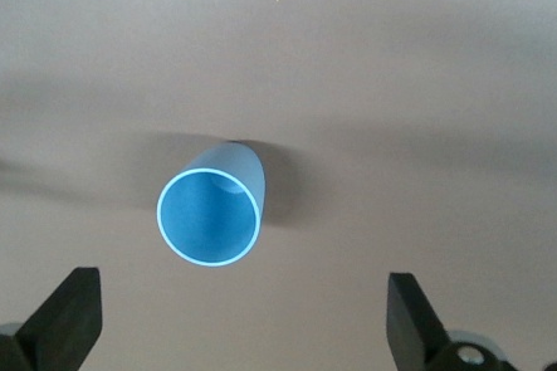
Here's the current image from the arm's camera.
Input: If the hand keeps moving straight where it points, how far until the fingertips are level with the cup?
Output: ~10.9 inches.
Input: pointing line of jaws within 1.5 inches of the cup
Output: No.
